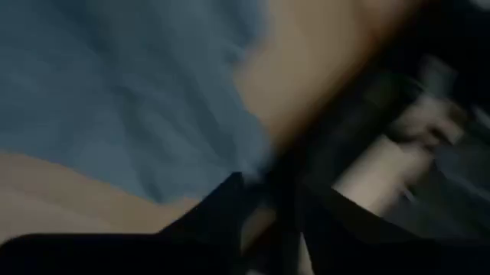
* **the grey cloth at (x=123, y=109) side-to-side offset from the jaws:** Left 3.1 inches
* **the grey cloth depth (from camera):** 5.5 inches
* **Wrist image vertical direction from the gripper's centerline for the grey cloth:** Up
